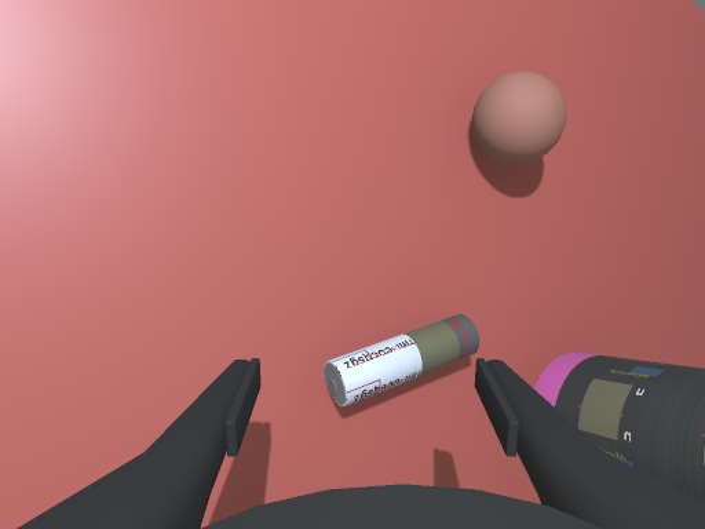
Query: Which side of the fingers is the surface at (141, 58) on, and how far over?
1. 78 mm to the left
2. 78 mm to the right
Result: 1
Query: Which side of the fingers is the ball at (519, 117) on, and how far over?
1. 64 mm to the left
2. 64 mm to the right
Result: 2
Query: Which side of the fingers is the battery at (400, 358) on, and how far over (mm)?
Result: 14 mm to the right
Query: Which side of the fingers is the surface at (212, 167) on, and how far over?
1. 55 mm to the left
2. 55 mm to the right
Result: 1
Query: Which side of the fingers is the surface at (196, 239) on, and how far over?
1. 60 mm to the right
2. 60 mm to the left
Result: 2
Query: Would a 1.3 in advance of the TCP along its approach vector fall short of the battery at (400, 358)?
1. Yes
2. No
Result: 1
